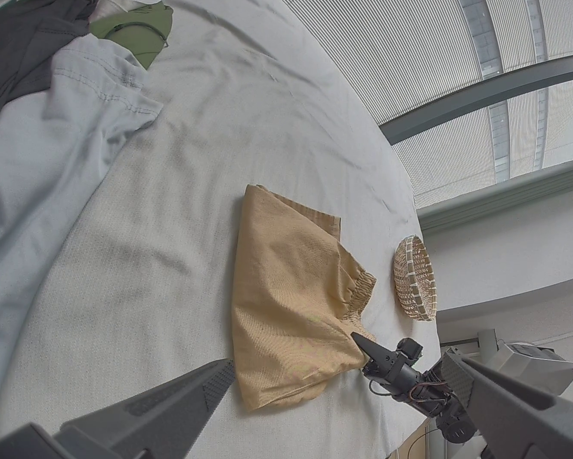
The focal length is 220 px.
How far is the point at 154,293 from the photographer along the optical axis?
18.5 cm

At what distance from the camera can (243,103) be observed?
0.344 m

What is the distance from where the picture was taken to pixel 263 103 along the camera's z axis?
15.01 inches

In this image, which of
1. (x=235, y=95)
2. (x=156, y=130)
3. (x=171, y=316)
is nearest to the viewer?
(x=171, y=316)

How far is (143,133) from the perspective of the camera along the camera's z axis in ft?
0.710

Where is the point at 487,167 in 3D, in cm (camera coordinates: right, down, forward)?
(148.6, -51.5, 123.2)

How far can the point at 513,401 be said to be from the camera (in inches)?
1.12

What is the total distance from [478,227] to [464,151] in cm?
76.1

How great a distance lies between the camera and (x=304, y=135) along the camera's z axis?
1.469 ft

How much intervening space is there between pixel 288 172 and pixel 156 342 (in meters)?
0.306

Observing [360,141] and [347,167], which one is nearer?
[347,167]

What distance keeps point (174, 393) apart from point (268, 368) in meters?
0.171

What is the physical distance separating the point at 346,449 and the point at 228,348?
276 mm

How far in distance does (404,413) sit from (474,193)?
1.732 m

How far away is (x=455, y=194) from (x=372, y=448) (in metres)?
1.909

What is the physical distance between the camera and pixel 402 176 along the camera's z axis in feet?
3.934

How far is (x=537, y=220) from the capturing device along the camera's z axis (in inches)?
43.93

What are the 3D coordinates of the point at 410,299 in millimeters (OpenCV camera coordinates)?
(330, 189, 519)

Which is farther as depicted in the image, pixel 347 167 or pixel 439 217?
pixel 439 217

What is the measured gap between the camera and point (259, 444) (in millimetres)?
185

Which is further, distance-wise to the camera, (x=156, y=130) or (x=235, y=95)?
(x=235, y=95)

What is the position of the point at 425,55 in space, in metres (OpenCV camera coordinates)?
(0.679, -0.957, 0.867)

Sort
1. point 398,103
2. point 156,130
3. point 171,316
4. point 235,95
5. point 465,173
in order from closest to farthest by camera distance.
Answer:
1. point 171,316
2. point 156,130
3. point 235,95
4. point 398,103
5. point 465,173
